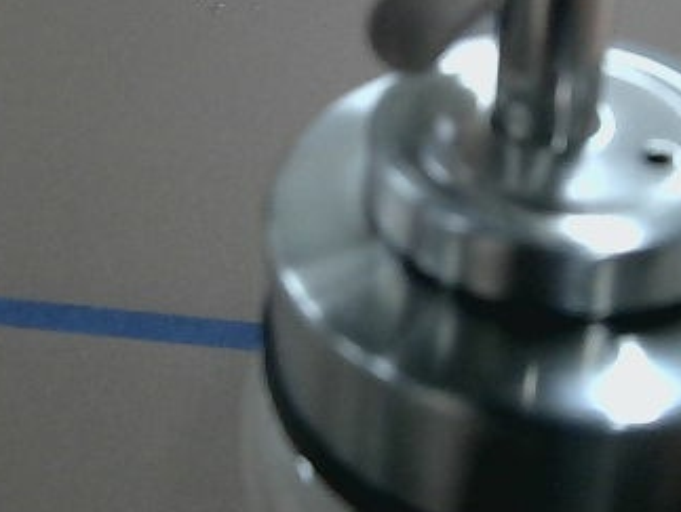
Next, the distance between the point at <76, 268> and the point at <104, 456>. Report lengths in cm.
About 6.8 cm.
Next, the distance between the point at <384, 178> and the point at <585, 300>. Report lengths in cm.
About 3.9 cm.
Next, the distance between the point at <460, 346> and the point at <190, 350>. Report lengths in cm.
About 14.7 cm.
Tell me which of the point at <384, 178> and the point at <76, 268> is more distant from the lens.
The point at <76, 268> is further.
